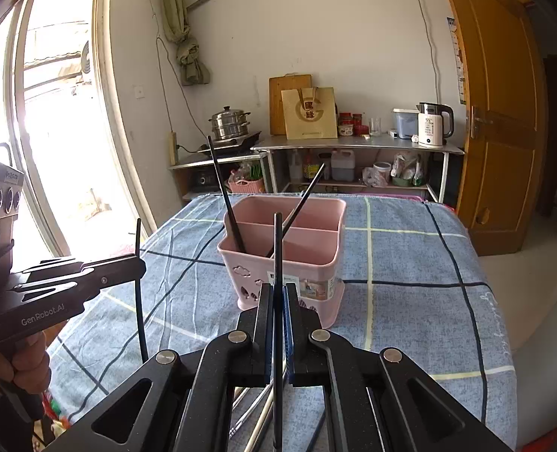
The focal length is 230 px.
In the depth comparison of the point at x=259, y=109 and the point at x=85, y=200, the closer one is the point at x=259, y=109.
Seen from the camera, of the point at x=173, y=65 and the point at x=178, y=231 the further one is the point at x=173, y=65.
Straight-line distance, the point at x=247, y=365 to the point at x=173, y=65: 6.2 feet.
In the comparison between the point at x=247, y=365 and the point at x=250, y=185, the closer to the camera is the point at x=247, y=365.
